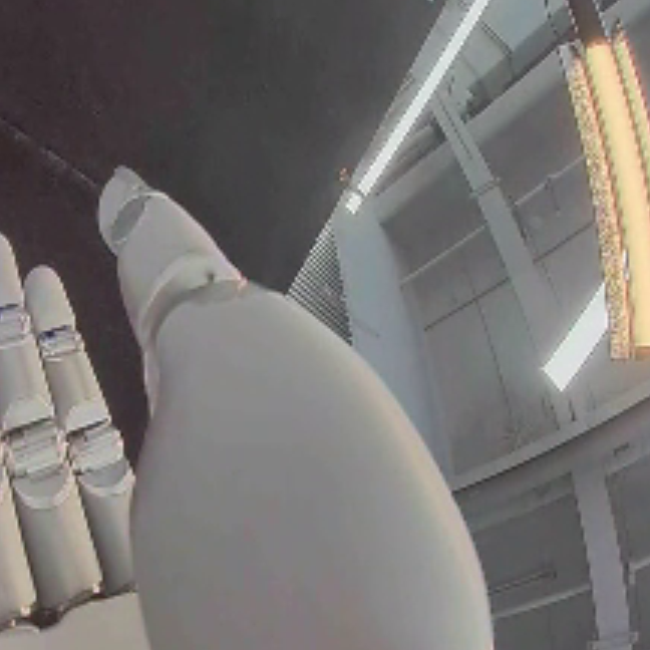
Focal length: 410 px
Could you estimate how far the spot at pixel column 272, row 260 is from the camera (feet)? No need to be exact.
About 4 ft.

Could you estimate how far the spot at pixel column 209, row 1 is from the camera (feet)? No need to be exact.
About 3 ft.

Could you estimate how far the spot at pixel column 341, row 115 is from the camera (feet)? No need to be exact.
About 4 ft.

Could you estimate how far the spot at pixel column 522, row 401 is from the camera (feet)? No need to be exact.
About 8 ft.

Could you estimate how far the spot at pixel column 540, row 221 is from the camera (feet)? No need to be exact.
About 9 ft.

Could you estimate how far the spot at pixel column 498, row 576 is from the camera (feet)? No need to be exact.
About 7 ft.

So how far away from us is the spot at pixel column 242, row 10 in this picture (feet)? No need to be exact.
About 3 ft.

